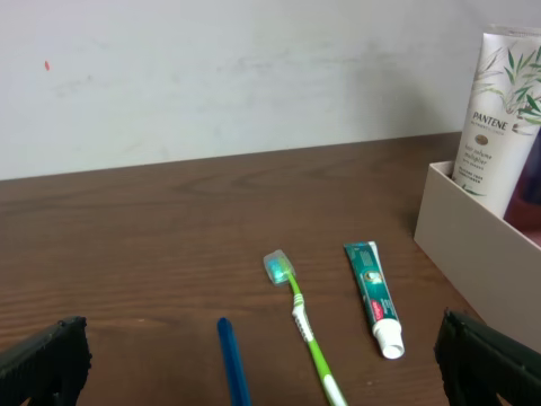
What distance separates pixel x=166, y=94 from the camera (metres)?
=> That's 0.564 m.
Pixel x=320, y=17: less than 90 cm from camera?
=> Yep
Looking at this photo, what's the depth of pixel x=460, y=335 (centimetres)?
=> 8.7 cm from the camera.
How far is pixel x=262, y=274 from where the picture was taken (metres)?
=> The camera is 0.371 m from pixel x=262, y=274.
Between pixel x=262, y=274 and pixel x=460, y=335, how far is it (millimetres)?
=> Straight line: 292 mm.
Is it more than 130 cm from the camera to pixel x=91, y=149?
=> Nope
